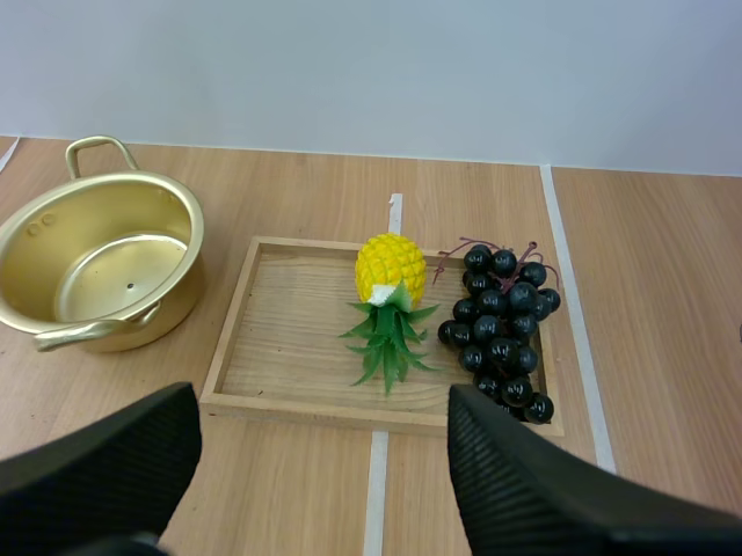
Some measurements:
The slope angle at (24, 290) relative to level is 83 degrees.
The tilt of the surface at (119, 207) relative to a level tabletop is 83 degrees.
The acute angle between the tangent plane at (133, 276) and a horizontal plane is 3 degrees.
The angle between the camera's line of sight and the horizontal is 55 degrees.
